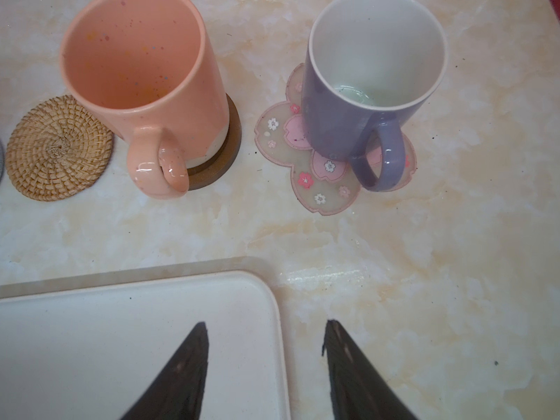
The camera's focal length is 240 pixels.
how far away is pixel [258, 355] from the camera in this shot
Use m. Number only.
0.189
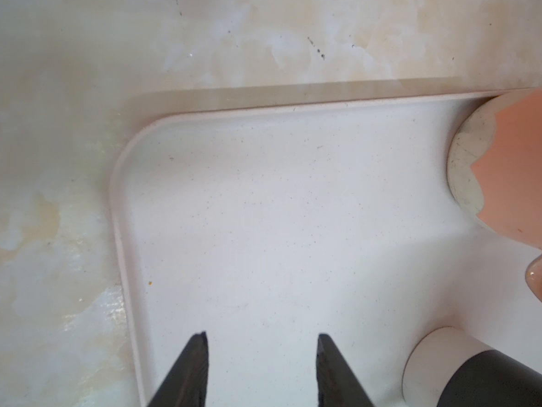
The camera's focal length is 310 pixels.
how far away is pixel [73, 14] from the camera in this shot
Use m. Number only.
0.124
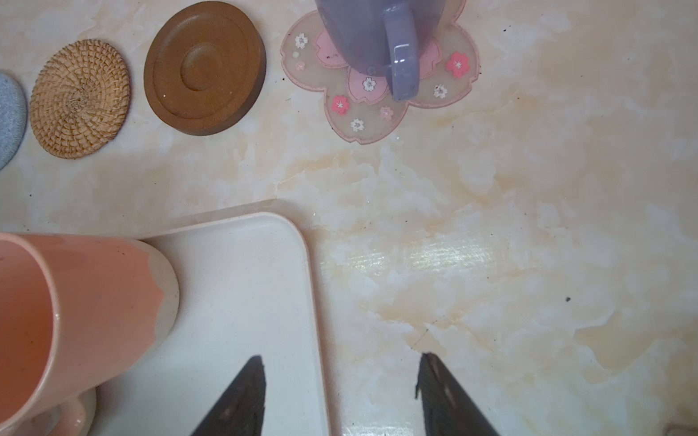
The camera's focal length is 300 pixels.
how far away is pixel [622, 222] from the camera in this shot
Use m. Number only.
0.197
